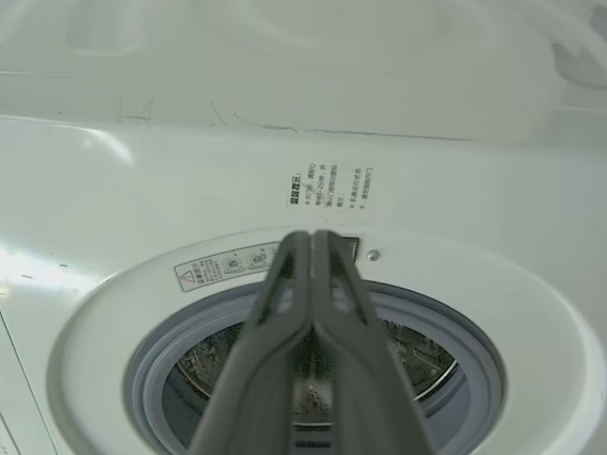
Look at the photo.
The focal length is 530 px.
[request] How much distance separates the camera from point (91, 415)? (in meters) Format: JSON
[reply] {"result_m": 0.489}
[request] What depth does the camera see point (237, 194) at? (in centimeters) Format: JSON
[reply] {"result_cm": 31.2}
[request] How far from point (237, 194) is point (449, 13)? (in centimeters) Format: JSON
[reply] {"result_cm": 33.3}
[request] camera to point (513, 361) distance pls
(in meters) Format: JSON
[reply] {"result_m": 0.445}
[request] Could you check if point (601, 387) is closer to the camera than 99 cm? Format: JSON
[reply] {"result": true}
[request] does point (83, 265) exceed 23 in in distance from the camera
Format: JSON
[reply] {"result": false}
